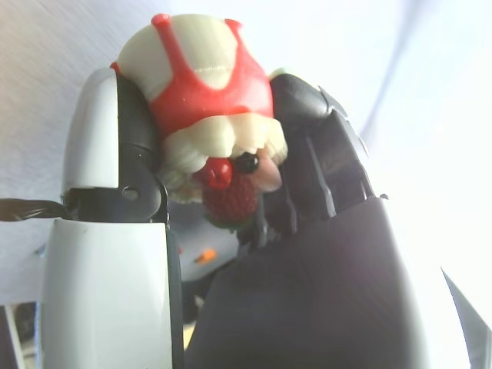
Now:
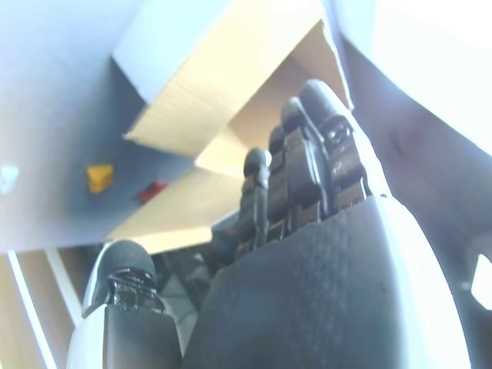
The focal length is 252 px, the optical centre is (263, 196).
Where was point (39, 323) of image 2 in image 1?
out of view
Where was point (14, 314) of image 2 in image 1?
out of view
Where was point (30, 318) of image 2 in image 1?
out of view
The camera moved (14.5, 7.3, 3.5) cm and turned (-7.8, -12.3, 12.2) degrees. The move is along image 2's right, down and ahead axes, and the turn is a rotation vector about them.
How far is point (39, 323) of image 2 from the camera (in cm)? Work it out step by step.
Same point in image 1: out of view, so can't triangulate
Estimated depth: about 51.4 cm
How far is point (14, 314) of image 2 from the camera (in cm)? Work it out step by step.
Same point in image 1: out of view, so can't triangulate
Estimated depth: about 49.3 cm
